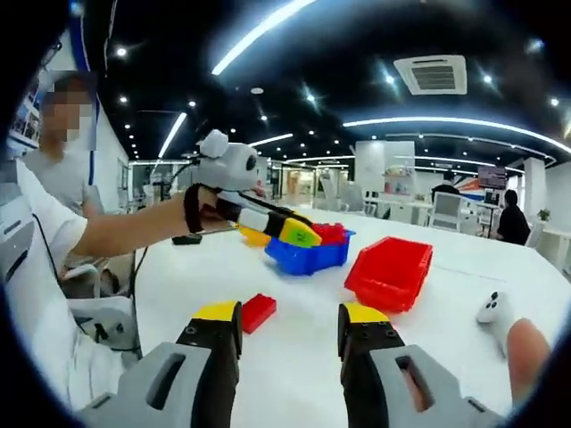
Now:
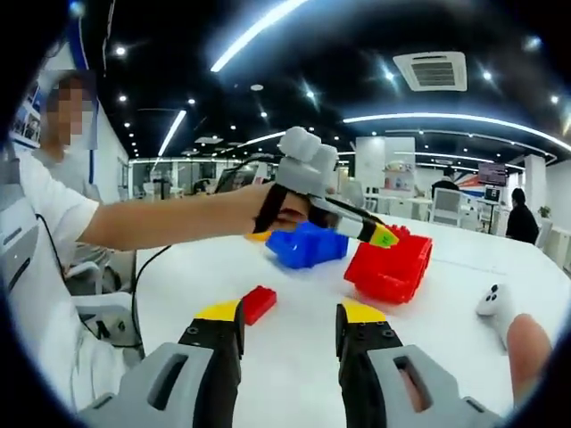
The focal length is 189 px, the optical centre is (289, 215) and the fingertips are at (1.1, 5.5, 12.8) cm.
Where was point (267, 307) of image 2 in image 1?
[266, 315]
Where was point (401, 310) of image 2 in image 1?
[401, 318]
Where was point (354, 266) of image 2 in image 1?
[354, 273]
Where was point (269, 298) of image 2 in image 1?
[269, 306]
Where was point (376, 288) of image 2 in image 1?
[376, 296]
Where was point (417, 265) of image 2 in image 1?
[418, 273]
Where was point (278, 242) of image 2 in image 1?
[278, 249]
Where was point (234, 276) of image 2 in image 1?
[233, 283]
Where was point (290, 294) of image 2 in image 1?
[290, 302]
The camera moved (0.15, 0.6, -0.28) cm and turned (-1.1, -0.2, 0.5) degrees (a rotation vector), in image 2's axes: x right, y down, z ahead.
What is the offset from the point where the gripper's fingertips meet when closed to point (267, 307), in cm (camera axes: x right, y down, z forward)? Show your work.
Same point in image 1: (266, 315)
Lens distortion: too large to triangulate
Depth ≈ 22.9 cm
Right of the camera ≈ -2.9 cm
Down from the camera ≈ 12.2 cm
From the fingertips = (right, down, depth) − fingertips = (-2.9, 12.2, 22.9) − (1.1, 5.5, 12.8) = (-4.0, 6.7, 10.1) cm
Between the fingers? no
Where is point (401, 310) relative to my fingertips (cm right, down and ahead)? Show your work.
Same point in image 1: (401, 318)
Lens distortion: too large to triangulate
Depth ≈ 21.6 cm
Right of the camera ≈ 16.4 cm
Down from the camera ≈ 14.0 cm
From the fingertips = (right, down, depth) − fingertips = (16.4, 14.0, 21.6) − (1.1, 5.5, 12.8) = (15.3, 8.5, 8.8) cm
Between the fingers? no
